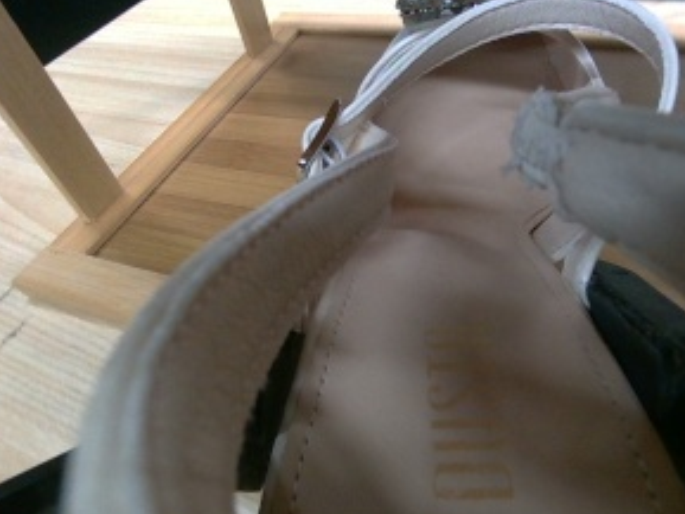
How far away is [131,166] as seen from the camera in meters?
0.239

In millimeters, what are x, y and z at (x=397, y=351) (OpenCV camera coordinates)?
(8, 14, 73)

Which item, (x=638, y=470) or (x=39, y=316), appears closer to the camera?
(x=638, y=470)

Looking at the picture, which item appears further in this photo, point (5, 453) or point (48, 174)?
point (48, 174)

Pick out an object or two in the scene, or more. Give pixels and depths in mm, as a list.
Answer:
- white slingback sandal (456, 368): 70 mm

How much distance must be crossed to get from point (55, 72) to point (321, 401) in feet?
1.181

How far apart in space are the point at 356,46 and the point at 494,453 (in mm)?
262

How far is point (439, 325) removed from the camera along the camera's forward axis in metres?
0.077

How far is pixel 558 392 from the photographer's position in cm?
6.6

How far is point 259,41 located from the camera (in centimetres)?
29.1

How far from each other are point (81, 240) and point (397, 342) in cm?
17.5

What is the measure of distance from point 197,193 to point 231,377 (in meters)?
0.173

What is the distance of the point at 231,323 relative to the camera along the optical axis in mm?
64

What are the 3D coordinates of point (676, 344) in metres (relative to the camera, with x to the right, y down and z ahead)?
(0.042, 0.011, 0.061)

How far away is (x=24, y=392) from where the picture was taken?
180 mm

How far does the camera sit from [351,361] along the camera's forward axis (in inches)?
2.85

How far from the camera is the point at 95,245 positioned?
0.209 metres

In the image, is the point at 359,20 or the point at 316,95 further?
the point at 359,20
